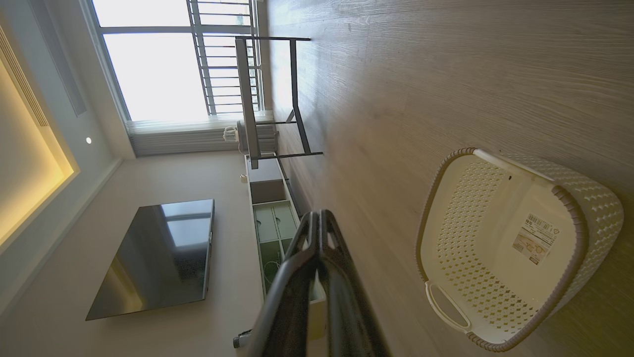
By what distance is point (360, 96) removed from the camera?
1046mm

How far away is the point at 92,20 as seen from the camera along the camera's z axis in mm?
2729

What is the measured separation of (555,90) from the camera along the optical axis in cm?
37.6

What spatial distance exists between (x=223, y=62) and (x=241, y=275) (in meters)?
2.896

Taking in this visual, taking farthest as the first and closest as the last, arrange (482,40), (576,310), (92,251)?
(92,251)
(482,40)
(576,310)

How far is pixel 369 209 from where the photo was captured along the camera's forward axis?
1056mm

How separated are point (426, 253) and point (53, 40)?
12.651ft

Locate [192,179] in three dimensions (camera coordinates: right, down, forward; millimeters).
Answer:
(-1459, 16, 2900)

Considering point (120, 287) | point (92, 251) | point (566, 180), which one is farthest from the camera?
point (92, 251)

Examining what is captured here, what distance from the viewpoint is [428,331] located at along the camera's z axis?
0.730 meters

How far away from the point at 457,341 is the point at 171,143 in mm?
3745

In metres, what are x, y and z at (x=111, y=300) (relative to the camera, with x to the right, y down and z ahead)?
(-1.285, 0.767, 1.497)

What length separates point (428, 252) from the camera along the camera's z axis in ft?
1.633

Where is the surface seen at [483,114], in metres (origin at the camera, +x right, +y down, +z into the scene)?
(0.348, -0.134, 0.505)

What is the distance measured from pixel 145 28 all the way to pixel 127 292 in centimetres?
312.3

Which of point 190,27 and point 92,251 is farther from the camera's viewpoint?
point 190,27

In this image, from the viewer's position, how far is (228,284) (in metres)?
1.782

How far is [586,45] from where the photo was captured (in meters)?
0.329

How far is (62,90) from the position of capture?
2450 millimetres

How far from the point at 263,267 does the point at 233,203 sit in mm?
1081

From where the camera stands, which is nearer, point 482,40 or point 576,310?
point 576,310

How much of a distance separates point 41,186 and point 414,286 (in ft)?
10.096

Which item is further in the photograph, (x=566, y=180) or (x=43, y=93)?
(x=43, y=93)
